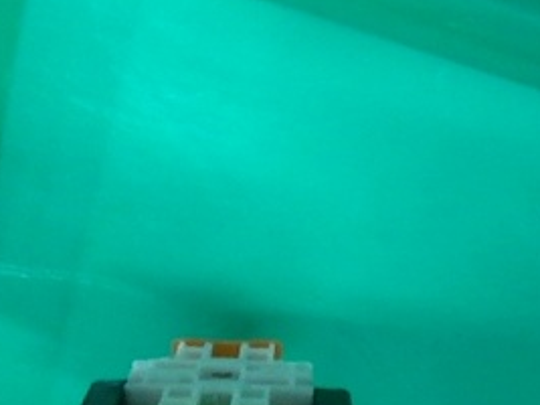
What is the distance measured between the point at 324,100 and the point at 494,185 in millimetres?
42

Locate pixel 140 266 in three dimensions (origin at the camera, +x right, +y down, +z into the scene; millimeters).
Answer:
(-31, 15, 191)

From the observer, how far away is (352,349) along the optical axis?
19.2cm

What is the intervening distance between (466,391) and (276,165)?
7.3 centimetres

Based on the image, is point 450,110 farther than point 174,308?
No

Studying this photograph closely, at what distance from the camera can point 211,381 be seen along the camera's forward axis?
154 mm

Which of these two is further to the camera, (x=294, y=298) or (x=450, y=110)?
(x=294, y=298)

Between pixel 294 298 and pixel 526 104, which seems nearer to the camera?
pixel 526 104

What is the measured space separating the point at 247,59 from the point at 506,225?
6.8cm

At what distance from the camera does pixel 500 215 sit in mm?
174

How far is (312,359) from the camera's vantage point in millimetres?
194

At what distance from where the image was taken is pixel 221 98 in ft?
0.565

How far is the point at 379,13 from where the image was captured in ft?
0.489

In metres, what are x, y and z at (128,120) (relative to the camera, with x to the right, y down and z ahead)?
(-0.032, -0.019, 0.177)

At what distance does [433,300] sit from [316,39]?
6.7 cm

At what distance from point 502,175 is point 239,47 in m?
0.063

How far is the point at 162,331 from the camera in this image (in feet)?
0.646

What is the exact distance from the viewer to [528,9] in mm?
135

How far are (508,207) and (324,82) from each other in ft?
0.161

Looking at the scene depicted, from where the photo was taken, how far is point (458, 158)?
17.0 centimetres

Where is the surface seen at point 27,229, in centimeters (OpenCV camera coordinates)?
(-5.9, 0.6, 19.1)
